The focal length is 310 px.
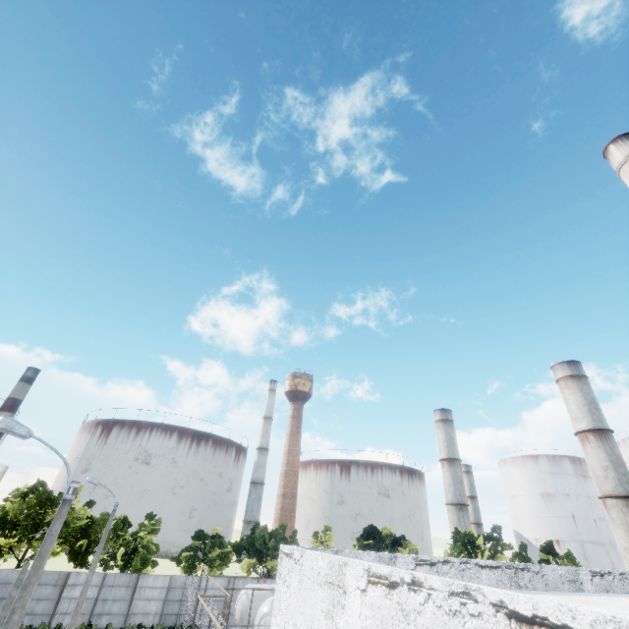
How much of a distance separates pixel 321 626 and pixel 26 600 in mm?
7204

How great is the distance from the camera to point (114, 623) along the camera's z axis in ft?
91.5

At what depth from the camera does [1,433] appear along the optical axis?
75250mm

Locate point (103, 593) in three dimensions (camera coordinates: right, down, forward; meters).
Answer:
(-19.10, 25.25, 28.50)

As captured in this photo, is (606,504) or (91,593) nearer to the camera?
(91,593)

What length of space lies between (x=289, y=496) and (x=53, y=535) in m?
69.2

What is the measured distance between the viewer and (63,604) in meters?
27.2

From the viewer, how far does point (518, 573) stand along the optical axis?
10391mm

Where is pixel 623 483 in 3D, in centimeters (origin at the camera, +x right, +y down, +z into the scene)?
(5246, 2861, 5338)

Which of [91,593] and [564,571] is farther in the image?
[91,593]

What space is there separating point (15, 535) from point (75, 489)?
3437 centimetres

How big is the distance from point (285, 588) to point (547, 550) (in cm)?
2691

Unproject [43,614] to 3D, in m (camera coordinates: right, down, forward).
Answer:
(-22.77, 25.25, 26.45)

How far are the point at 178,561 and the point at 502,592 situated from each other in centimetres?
4382

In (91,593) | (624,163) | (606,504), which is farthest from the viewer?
(606,504)

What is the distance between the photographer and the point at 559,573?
36.3 feet

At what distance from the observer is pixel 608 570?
12039 millimetres

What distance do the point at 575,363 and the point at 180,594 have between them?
257 feet

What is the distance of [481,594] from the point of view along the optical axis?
10.8ft

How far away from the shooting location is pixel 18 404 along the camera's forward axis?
79.1m

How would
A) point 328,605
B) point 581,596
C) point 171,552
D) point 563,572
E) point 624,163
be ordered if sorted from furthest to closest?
point 171,552
point 624,163
point 563,572
point 581,596
point 328,605

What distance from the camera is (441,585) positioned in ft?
12.2

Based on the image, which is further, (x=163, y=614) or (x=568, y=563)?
(x=163, y=614)
